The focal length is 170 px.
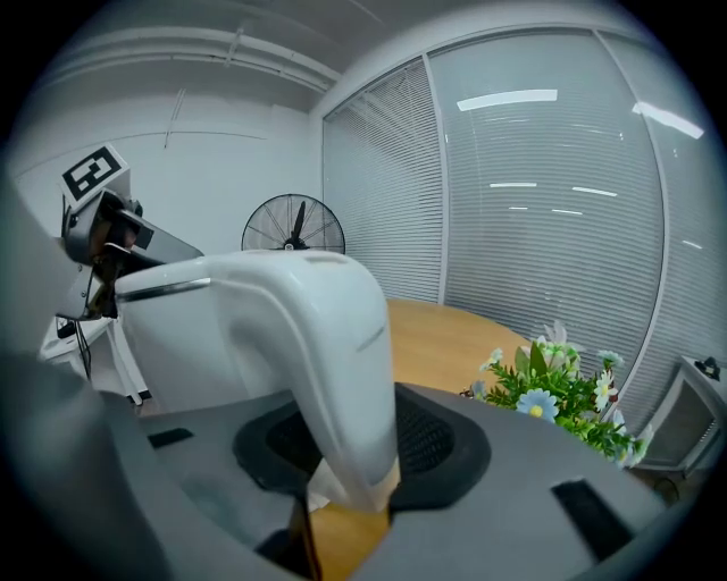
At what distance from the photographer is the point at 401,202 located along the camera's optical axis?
912mm

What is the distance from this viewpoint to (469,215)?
685 millimetres

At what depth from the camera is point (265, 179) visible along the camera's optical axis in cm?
110.9

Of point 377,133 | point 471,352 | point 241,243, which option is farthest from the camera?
point 241,243

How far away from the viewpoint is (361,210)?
1117 mm

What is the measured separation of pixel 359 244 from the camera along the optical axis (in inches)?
47.02

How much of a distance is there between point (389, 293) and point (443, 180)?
72.0cm

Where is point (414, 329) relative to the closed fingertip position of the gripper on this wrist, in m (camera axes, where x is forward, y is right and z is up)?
(0.440, 0.170, -0.069)

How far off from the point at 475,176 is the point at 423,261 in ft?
1.642

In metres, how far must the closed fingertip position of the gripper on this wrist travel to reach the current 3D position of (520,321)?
0.873

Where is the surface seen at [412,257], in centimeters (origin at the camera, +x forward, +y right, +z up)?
(94.1, 27.5, 20.4)

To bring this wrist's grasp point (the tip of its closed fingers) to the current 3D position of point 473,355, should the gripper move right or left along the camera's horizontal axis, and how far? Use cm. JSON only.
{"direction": "right", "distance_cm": 28.5}

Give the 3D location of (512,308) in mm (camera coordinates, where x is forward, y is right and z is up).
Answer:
(627, 665, -68)

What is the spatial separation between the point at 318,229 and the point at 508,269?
1.123 m

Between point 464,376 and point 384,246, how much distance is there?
0.880 m

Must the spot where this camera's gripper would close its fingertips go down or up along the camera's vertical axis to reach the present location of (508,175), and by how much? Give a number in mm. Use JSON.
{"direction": "up", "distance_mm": 560}

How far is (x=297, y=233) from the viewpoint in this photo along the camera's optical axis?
109.0 cm

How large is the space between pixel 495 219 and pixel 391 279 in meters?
0.658

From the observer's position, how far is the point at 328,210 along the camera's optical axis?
108.8cm

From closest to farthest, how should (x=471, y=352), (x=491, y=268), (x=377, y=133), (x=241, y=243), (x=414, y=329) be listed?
(x=471, y=352), (x=414, y=329), (x=491, y=268), (x=377, y=133), (x=241, y=243)

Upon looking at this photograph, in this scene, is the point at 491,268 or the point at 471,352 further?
the point at 491,268

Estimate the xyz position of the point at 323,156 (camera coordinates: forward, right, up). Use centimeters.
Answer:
(126.5, -36.7, 121.9)

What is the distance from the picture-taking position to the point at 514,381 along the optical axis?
0.427ft

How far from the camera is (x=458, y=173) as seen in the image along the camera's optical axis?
665 mm

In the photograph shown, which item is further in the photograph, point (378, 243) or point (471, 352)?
point (378, 243)

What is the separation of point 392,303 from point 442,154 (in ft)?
2.651

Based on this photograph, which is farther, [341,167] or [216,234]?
[341,167]
